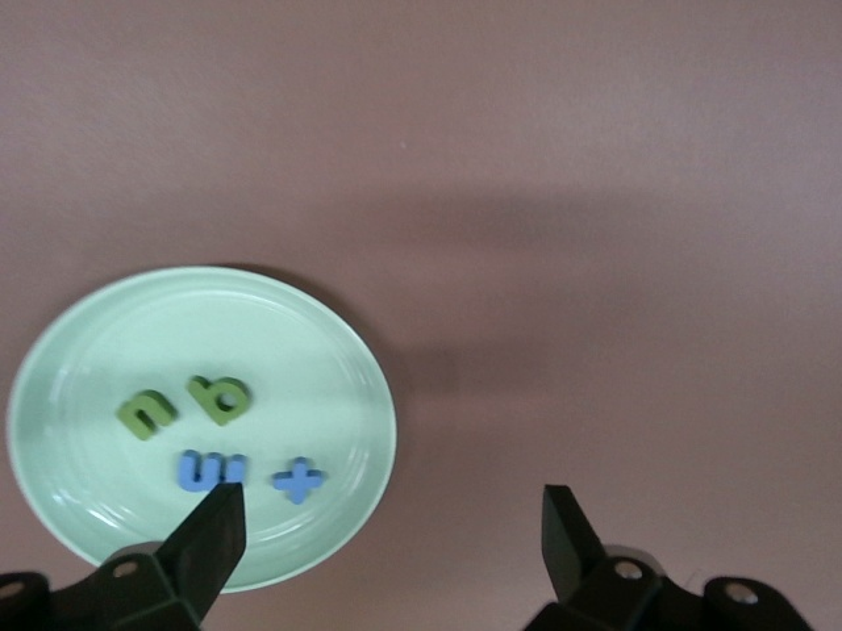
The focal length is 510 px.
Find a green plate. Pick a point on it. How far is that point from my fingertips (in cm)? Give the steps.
Where the fingertips would meet: at (393, 513), depth ≈ 16.4 cm
Green plate: at (100, 485), depth ≈ 29.2 cm
Forward = object depth - fingertip depth = 29.2 - 16.4 = 12.8 cm
Right of the fingertips ≈ -17.7 cm
Down from the fingertips ≈ 3.3 cm
Distance = √(forward² + right² + down²) = √(12.8² + (-17.7)² + 3.3²) = 22.1 cm
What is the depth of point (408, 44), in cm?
26.6
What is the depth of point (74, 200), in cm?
25.7
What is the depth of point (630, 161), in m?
0.31
